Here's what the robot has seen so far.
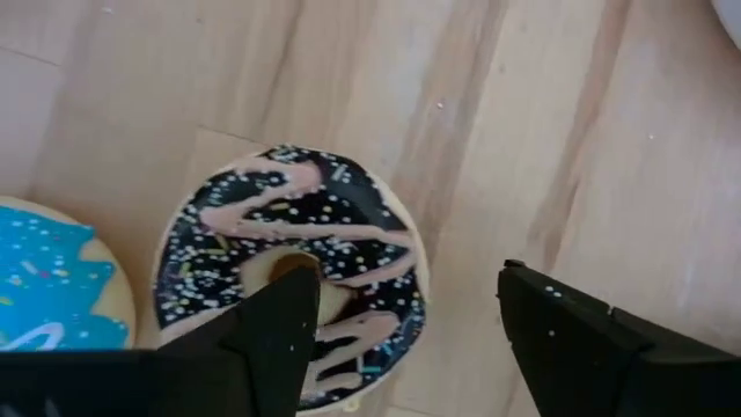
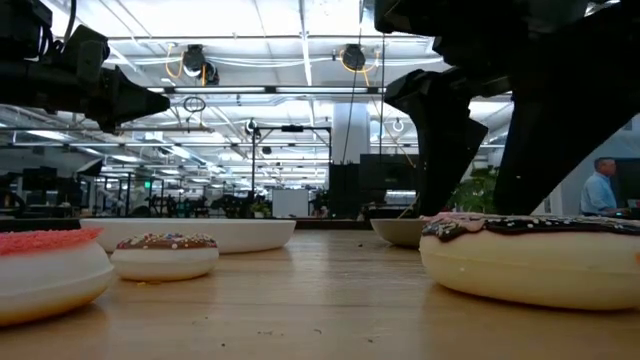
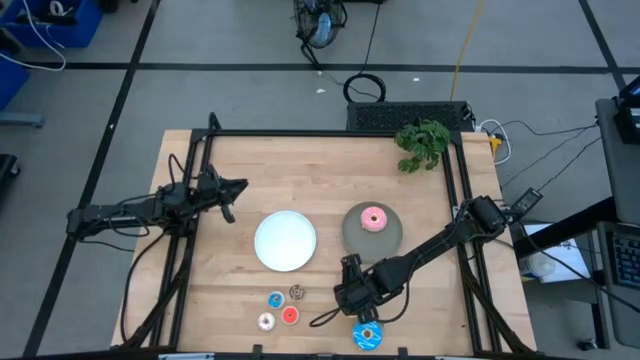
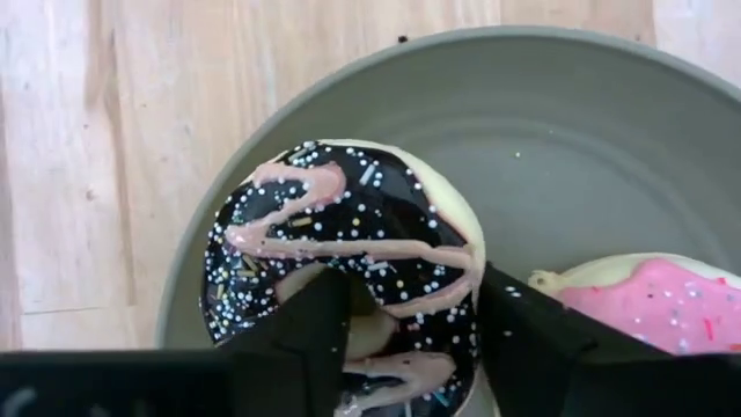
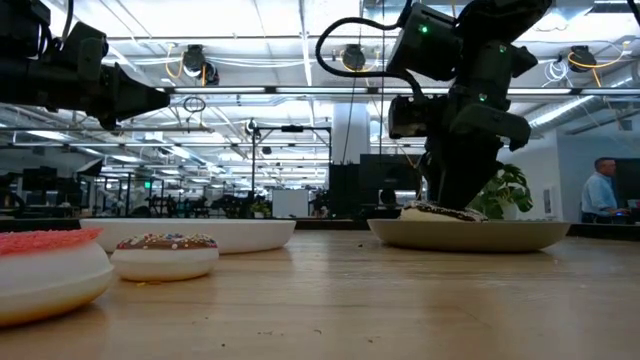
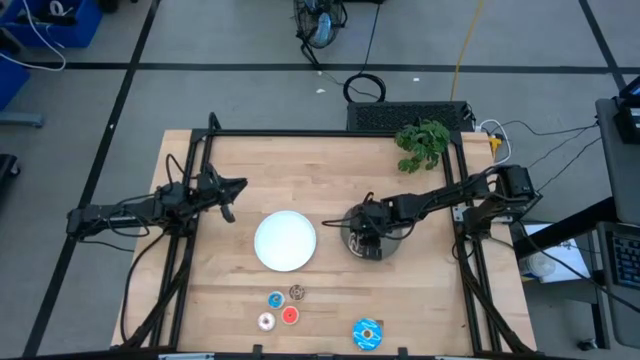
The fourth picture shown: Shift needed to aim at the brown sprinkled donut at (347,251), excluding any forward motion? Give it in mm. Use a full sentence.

Lining up the fingers on the brown sprinkled donut at (347,251) means moving them 17 millimeters left and 16 millimeters up.

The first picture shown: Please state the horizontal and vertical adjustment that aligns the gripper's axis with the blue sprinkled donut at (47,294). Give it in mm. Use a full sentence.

The horizontal and vertical correction to target the blue sprinkled donut at (47,294) is 97 millimeters left and 0 millimeters down.

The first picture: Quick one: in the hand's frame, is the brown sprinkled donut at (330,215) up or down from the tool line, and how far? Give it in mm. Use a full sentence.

Measured in the wrist cam image, the brown sprinkled donut at (330,215)'s vertical distance from the end effector's aim line is 18 millimeters up.

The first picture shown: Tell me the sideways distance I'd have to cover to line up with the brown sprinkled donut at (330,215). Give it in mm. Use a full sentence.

The horizontal offset in the image from the tool tip to the brown sprinkled donut at (330,215) is 22 millimeters left.

